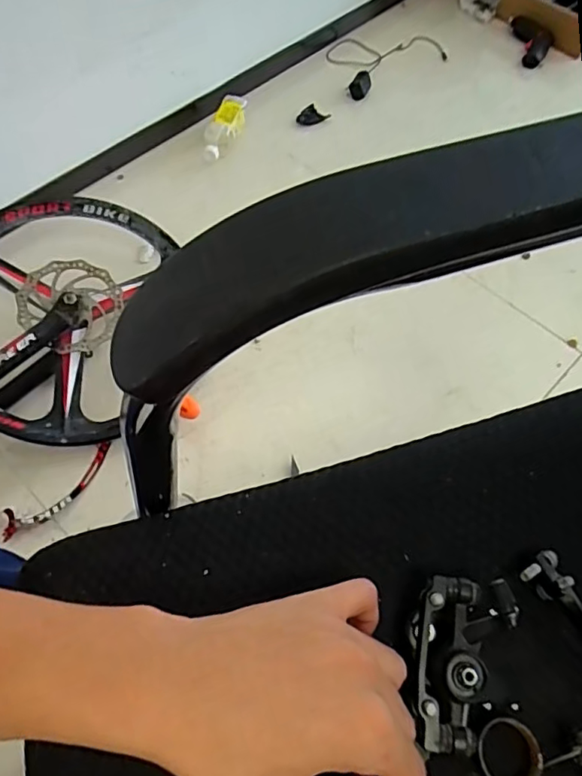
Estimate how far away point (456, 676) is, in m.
0.272
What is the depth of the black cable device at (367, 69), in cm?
139.8
